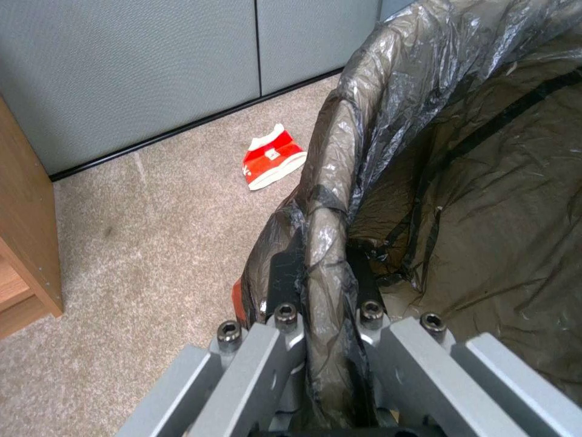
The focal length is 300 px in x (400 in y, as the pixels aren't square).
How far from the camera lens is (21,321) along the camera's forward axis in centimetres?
46.5

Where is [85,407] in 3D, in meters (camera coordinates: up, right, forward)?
(-0.200, -0.290, 0.415)

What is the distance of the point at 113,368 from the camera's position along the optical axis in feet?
1.45

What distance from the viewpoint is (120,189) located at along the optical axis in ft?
2.12

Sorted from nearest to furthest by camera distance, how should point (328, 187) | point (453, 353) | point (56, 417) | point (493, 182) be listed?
point (453, 353)
point (328, 187)
point (493, 182)
point (56, 417)

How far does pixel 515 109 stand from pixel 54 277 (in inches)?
25.61

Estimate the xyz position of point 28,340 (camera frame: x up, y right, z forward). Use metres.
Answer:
(-0.145, -0.416, 0.465)

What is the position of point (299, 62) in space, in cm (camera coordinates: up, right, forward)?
(33.2, 2.4, 83.2)

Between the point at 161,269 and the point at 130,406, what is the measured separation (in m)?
0.18

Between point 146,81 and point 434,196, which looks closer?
point 434,196

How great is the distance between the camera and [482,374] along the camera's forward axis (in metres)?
0.08

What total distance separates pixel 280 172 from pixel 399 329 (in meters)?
0.58

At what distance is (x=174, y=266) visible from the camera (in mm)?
536

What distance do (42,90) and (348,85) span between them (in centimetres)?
69.5

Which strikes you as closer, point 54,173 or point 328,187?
point 328,187

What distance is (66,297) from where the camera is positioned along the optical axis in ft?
1.66

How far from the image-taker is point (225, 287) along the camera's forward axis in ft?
1.68

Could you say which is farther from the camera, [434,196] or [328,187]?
[434,196]

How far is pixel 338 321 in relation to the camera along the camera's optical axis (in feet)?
0.34

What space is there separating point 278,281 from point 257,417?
46 millimetres

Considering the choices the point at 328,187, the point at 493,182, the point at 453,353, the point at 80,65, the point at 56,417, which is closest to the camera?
the point at 453,353

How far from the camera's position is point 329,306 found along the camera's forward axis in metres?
0.10
